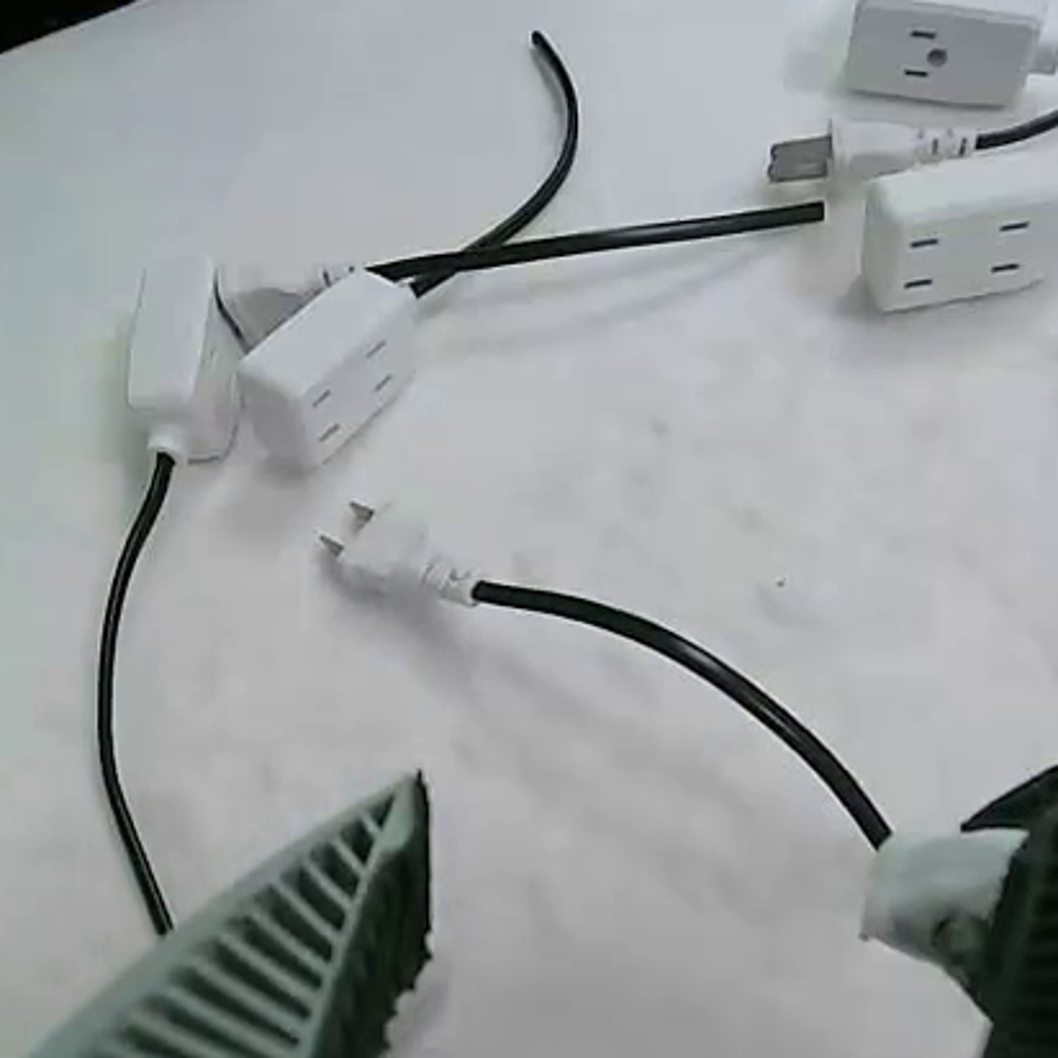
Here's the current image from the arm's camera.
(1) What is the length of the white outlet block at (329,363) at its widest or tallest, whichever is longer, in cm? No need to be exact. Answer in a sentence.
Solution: The estimated length of the white outlet block at (329,363) is 5cm.
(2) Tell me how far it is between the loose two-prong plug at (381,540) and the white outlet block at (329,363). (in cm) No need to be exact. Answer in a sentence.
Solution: The white outlet block at (329,363) lies at a distance from the loose two-prong plug at (381,540) of about 5cm.
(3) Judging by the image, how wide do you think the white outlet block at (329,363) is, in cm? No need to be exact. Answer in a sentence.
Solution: The white outlet block at (329,363) is roughly 3cm across.
